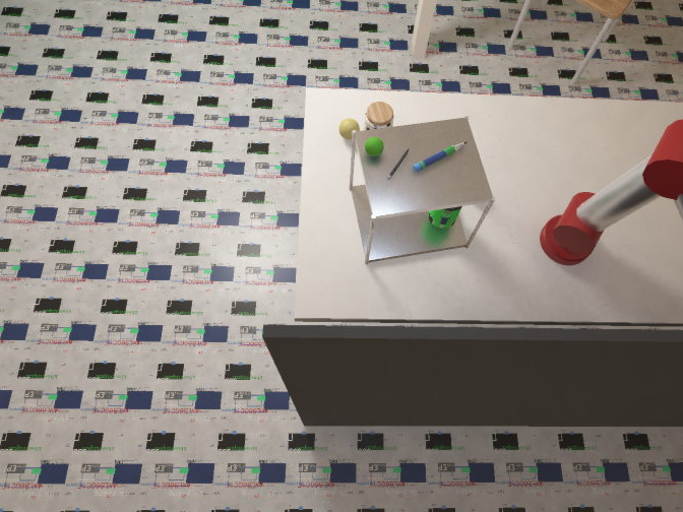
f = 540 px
measured depth of the marker at pixel <437, 156> (centimeters) ... 121
the ball at pixel <374, 146> depth (centimeters) ... 119
the spot at pixel <111, 208> distance from viewpoint (centimeters) ... 242
measured depth of the spot at pixel <340, 127> (centimeters) ... 151
